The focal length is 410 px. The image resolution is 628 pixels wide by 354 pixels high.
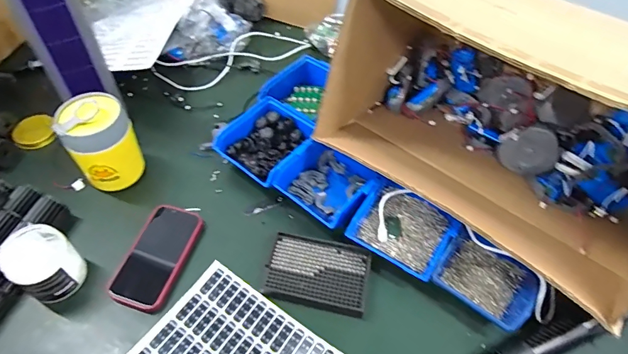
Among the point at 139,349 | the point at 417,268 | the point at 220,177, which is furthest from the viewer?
the point at 220,177

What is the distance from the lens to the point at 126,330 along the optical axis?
50.6 cm

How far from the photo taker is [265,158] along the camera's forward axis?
26.40 inches

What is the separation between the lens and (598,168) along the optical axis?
576 mm

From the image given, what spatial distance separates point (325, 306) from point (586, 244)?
342mm

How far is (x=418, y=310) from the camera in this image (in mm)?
539

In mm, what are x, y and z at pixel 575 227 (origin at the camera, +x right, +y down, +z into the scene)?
(343, 68, 571)

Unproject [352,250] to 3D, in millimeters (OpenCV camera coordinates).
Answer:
(51, 102, 574)

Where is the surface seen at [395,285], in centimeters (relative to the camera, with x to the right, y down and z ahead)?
(10.6, 14.5, 55.8)

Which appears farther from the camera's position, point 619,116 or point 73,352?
point 619,116

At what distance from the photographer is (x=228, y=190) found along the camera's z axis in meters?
0.648

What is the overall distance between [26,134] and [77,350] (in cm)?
43.5

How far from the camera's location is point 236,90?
0.805 meters

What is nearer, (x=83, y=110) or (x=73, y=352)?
(x=73, y=352)

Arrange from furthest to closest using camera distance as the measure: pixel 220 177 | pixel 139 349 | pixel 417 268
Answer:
1. pixel 220 177
2. pixel 417 268
3. pixel 139 349

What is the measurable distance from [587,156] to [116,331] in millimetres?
674

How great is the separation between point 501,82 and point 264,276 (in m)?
0.479

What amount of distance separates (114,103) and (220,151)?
16.9 centimetres

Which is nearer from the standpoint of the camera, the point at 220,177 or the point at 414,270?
the point at 414,270

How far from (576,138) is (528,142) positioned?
59mm

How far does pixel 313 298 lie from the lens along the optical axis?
538mm

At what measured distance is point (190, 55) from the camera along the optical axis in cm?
83.0

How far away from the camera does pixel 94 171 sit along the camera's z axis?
590 millimetres
